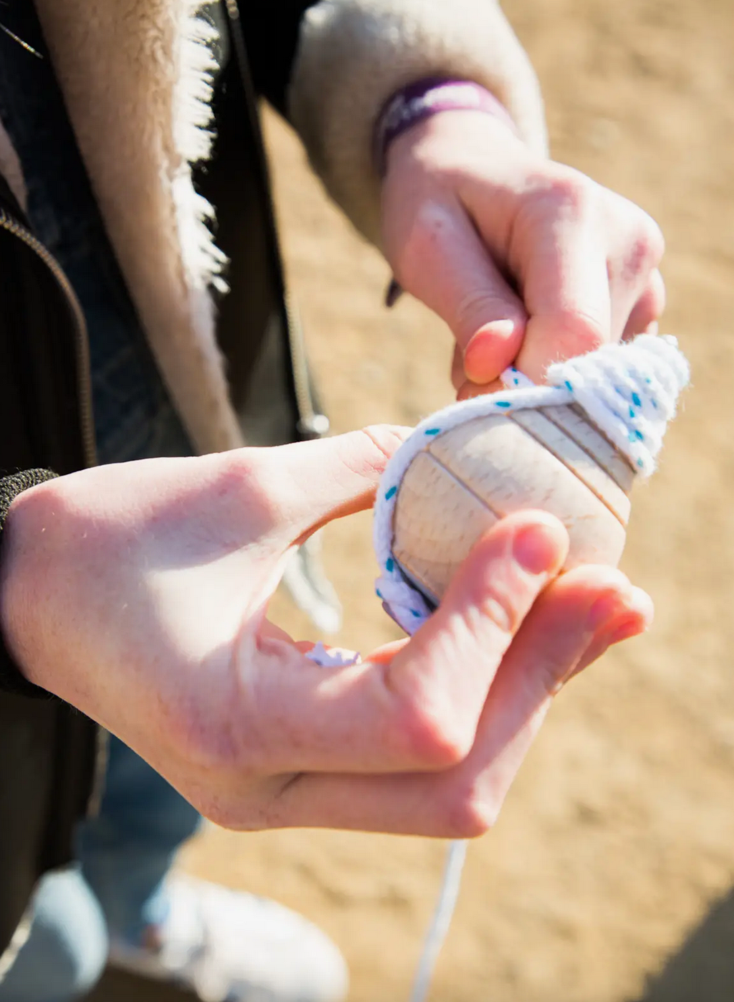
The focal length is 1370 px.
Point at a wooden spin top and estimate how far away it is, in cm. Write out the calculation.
Location: (507, 487)
Opposite edges: (395, 519), (627, 463)
Apparent size = sqrt((627 - 395)^2 + (519 - 463)^2) = 239 px
True size ≈ 5.2 cm
Distance = focal length * true size / apparent size = 1370 * 5.2 / 239 = 29.8 cm
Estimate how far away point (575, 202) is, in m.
0.358
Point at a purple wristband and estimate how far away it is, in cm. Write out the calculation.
Location: (429, 105)
Opposite edges: (375, 127), (489, 91)
Apparent size = sqrt((489 - 375)^2 + (127 - 91)^2) = 120 px
True size ≈ 3.6 cm
Distance = focal length * true size / apparent size = 1370 * 3.6 / 120 = 41.1 cm
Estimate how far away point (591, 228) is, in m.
0.356
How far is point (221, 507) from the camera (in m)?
0.297
